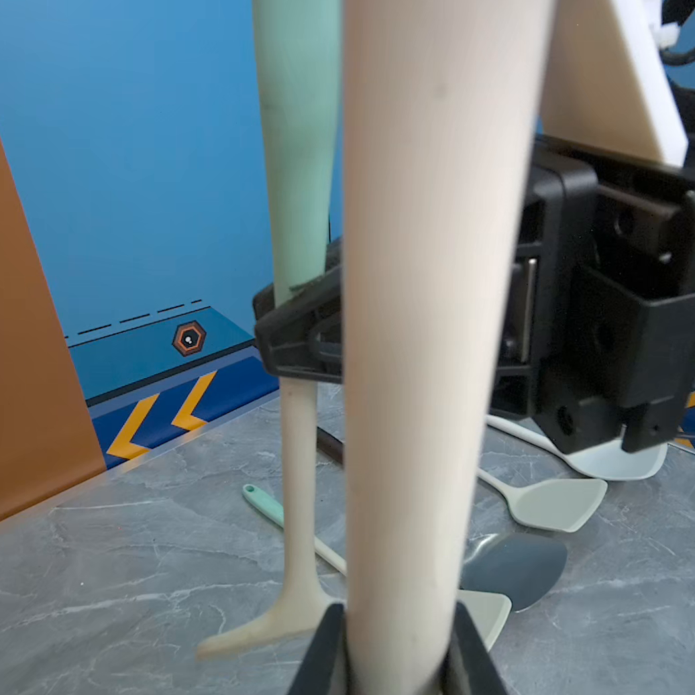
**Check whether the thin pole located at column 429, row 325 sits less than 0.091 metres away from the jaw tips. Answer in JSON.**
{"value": true}

